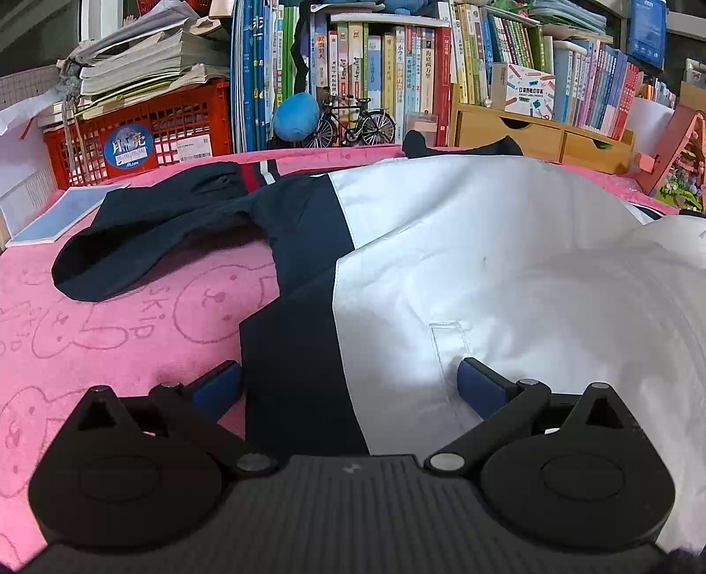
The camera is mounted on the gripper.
Query: Find the depth of the pink cloth at 88,345. Answer in centimetres. Round it.
Result: 15
Query: How far into the scene is pixel 123,145, counting from the camera, in centimetres? Round it.
Result: 40
Query: Depth to pixel 454,40, please. Answer in centimetres. Round it.
Result: 44
Query: Need to know the nearer one: pixel 179,75 or pixel 79,287.
Result: pixel 79,287
